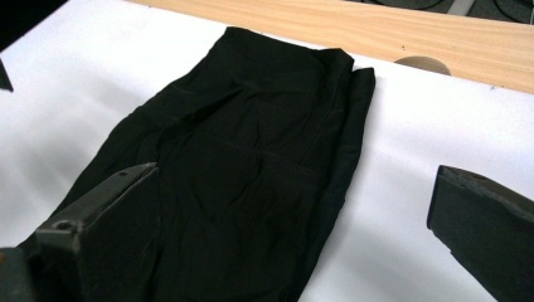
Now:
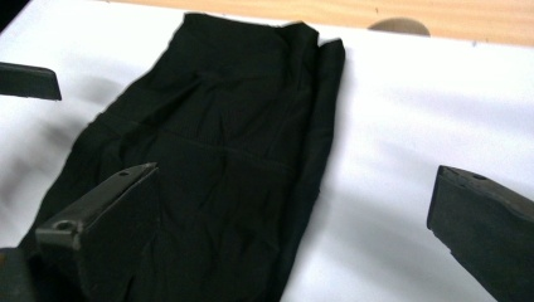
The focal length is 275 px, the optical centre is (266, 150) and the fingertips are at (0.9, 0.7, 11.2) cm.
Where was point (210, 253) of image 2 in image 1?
[239, 246]
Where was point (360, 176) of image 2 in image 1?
[383, 192]
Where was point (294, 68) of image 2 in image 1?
[330, 88]
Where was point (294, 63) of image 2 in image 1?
[330, 84]
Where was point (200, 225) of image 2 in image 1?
[231, 220]
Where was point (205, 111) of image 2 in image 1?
[243, 116]
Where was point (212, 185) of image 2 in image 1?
[245, 184]
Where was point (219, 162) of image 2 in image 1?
[255, 164]
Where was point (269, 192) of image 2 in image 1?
[300, 196]
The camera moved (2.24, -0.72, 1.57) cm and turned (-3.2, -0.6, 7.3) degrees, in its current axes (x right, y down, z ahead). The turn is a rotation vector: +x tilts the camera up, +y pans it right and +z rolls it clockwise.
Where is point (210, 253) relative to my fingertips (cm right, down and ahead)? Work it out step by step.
Match in image 1: (239, 246)
Lens distortion: small
Corrected for the turn = (239, 246) rotated by (3.2, 0.6, -7.3) degrees = (254, 231)
Disparity in x = 254 − 210 = 44 px
Pixels from centre = 254 − 266 = -12 px
Depth = (focal length × move right − pixels from centre × move ahead) ÷ disparity = (275 × 2.24 − (-12) × 1.57) ÷ 44 = (616 − (-18.84)) ÷ 44 = 634.84 ÷ 44 = 14.4 cm
Right of the camera = (x − centre x) × depth ÷ focal length = (210 − 266) × 14.4 ÷ 275 = -2.9 cm
Down from the camera = (y − centre y) × depth ÷ focal length = (253 − 150) × 14.4 ÷ 275 = 5.4 cm
Offset = (right, down, depth) − fingertips = (-2.9, 5.4, 14.4) − (0.9, 0.7, 11.2) = (-3.8, 4.7, 3.2) cm
If I closed now, would that point be between the fingertips? no
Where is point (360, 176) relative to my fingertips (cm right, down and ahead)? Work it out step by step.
Match in image 1: (383, 192)
Lens distortion: small
Corrected for the turn = (383, 192) rotated by (3.2, 0.6, -7.3) degrees = (389, 161)
Disparity in x = 389 − 360 = 29 px
Pixels from centre = 389 − 266 = 123 px
Depth = (focal length × move right − pixels from centre × move ahead) ÷ disparity = (275 × 2.24 − 123 × 1.57) ÷ 29 = (616 − 193.11) ÷ 29 = 422.89 ÷ 29 = 14.6 cm
Right of the camera = (x − centre x) × depth ÷ focal length = (360 − 266) × 14.6 ÷ 275 = 5.0 cm
Down from the camera = (y − centre y) × depth ÷ focal length = (176 − 150) × 14.6 ÷ 275 = 1.4 cm
Offset = (right, down, depth) − fingertips = (5.0, 1.4, 14.6) − (0.9, 0.7, 11.2) = (4.1, 0.7, 3.4) cm
If I closed now, would that point be between the fingertips? no
